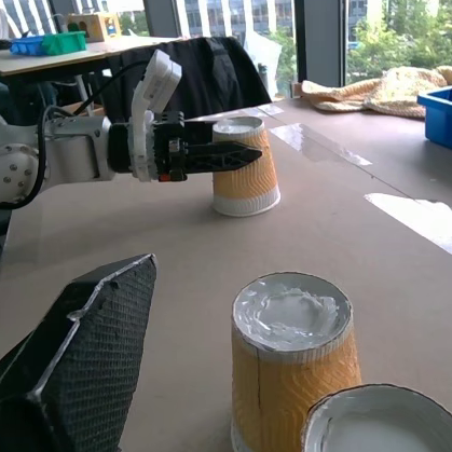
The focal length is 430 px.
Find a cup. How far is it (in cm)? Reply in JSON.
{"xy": [292, 327], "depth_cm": 18.1}
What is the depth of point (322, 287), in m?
0.200
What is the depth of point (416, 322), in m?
0.284
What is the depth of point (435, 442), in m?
0.133
